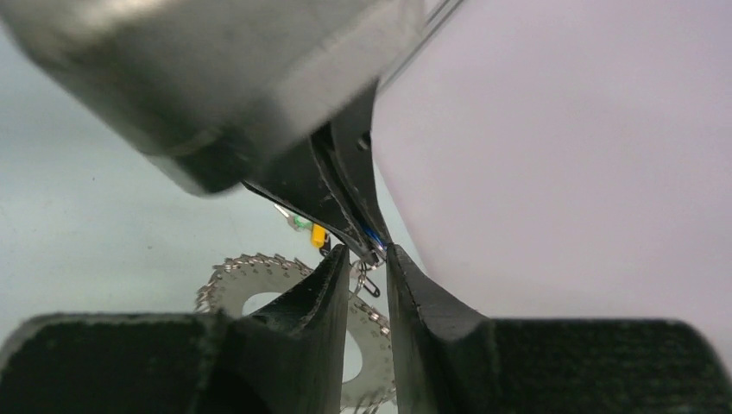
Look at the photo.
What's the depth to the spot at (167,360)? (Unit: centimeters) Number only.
3.2
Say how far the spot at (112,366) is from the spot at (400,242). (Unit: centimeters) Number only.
73.7
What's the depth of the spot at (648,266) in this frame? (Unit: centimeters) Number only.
52.2
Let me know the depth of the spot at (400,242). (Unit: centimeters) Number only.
76.1
